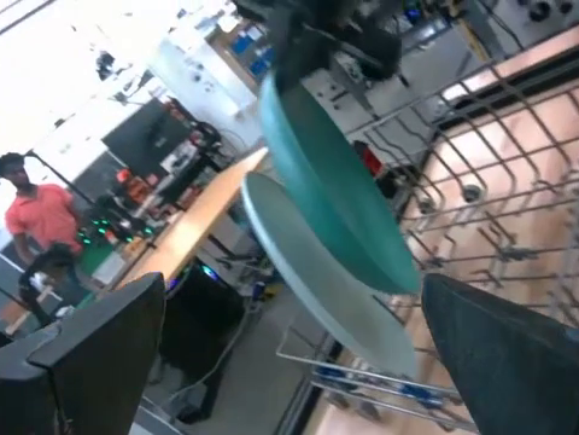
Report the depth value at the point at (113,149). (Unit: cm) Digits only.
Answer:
280.3
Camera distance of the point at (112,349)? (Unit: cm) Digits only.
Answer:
7.3
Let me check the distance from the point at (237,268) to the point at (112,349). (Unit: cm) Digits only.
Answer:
322.7
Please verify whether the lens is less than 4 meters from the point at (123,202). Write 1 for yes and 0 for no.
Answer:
1
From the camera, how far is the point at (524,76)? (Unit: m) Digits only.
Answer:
0.713
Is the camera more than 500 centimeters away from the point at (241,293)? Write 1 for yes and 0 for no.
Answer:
0
